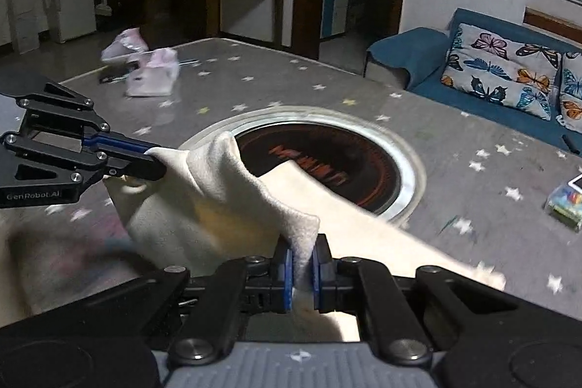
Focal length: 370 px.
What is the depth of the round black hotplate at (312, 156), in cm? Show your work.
Physical span: about 23.7 cm
Edge pixels: (240, 133), (400, 184)
Span in the image = sqrt((400 - 240)^2 + (184 - 133)^2) = 168 px
Depth = focal length * physical span / span in the image = 370 * 23.7 / 168 = 52.2 cm
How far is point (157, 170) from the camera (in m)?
0.234
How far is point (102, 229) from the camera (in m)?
0.334
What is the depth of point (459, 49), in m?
1.792
